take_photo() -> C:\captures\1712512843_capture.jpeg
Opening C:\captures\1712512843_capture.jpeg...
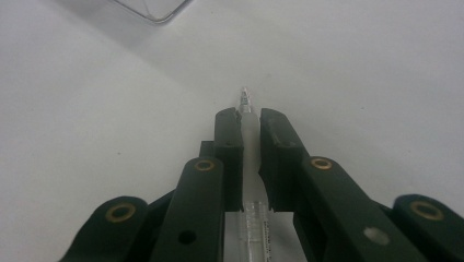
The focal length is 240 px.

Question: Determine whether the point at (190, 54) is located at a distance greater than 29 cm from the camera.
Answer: No

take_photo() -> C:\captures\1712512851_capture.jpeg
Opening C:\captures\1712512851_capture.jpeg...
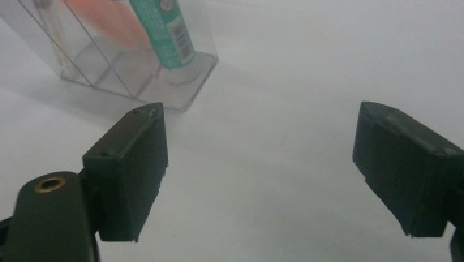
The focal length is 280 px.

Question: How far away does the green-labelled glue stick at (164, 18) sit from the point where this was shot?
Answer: Around 15.8 cm

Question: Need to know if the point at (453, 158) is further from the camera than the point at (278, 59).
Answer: No

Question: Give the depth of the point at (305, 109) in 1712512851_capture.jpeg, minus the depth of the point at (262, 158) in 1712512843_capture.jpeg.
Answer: 9.1 cm

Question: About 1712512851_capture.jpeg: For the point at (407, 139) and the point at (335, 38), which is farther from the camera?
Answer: The point at (335, 38)

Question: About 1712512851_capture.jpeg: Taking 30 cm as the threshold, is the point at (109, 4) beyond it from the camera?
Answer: No

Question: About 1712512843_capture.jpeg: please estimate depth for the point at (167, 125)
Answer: Around 11.8 cm

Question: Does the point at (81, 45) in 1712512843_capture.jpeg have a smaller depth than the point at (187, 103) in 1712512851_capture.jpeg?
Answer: Yes

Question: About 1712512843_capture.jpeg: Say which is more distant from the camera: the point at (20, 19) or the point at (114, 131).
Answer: The point at (20, 19)

